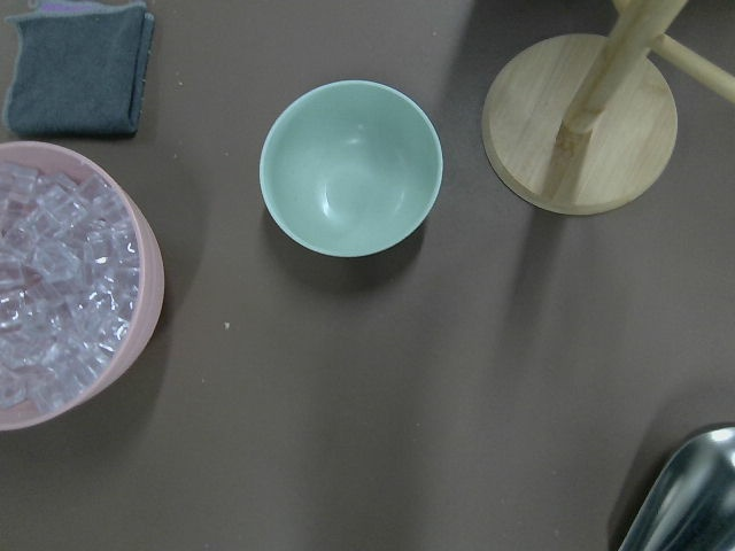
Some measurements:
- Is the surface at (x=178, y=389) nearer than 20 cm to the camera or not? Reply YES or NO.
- NO
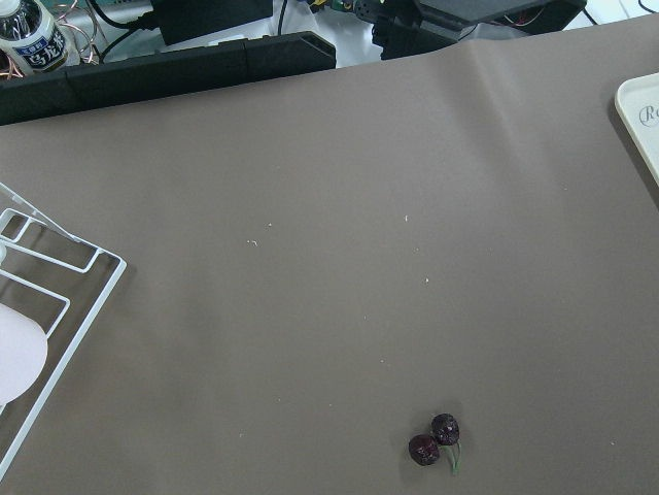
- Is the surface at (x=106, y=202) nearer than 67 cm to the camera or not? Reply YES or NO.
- YES
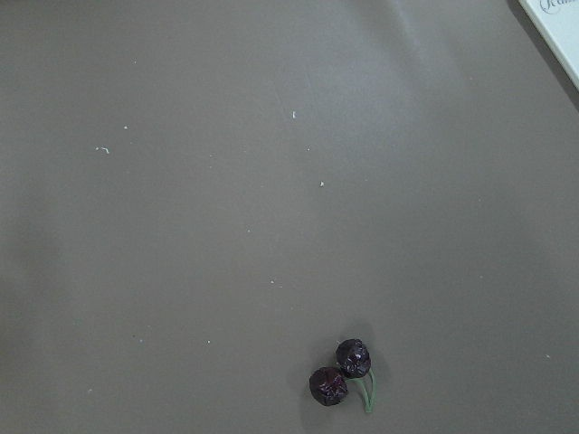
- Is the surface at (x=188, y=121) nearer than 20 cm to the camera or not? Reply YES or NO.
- NO
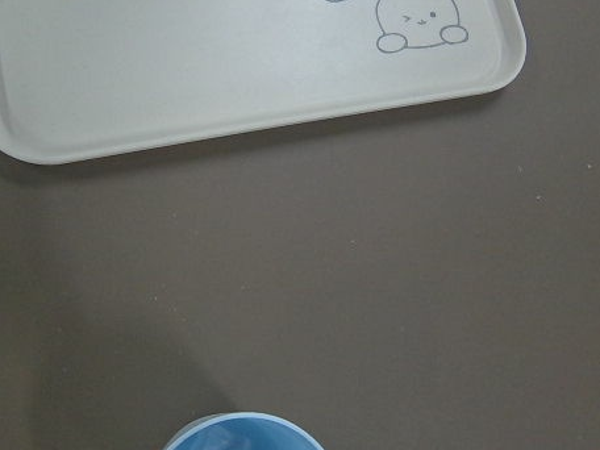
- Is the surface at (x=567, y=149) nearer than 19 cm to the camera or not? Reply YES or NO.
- NO
